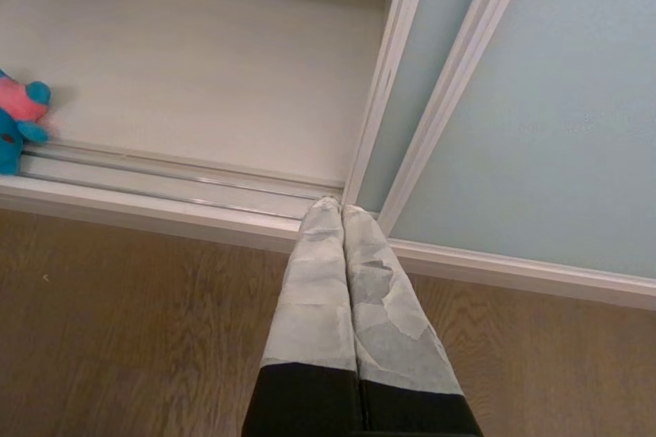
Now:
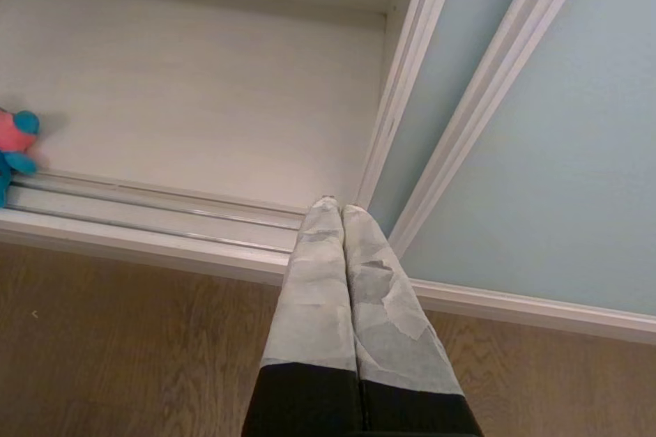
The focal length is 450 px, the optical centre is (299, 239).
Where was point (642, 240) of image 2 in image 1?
[626, 192]
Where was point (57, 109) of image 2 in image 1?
[66, 82]
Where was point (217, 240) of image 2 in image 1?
[222, 206]
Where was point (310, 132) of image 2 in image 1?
[311, 105]
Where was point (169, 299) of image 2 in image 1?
[176, 264]
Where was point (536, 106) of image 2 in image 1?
[522, 48]
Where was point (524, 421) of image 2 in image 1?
[518, 379]
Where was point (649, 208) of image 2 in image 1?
[631, 156]
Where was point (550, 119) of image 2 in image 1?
[535, 61]
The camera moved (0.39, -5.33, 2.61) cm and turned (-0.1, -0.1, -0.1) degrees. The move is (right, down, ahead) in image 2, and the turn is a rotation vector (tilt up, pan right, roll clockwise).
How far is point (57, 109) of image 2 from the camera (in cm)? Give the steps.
Match in image 1: (66, 82)
Lens distortion: small
Corrected for the turn = (66, 82) rotated by (0.1, 0.1, 0.1) degrees = (67, 81)
Shift in y = 81 − 109 = -28 px
Pixels from centre = 81 − 239 = -158 px
Depth = (focal length × move down − pixels from centre × move ahead) / shift = (450 × (-5.33) − (-158) × 2.61) / (-28) = (-2398.5 − (-412.38)) / (-28) = -1986.12 / (-28) = 70.9 cm
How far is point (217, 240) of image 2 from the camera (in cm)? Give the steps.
Match in image 1: (222, 206)
Lens distortion: small
Corrected for the turn = (222, 206) rotated by (0.1, 0.1, 0.1) degrees = (223, 205)
Shift in y = 205 − 240 = -35 px
Pixels from centre = 205 − 239 = -34 px
Depth = (focal length × move down − pixels from centre × move ahead) / shift = (450 × (-5.33) − (-34) × 2.61) / (-35) = (-2398.5 − (-88.74)) / (-35) = -2309.76 / (-35) = 66.0 cm
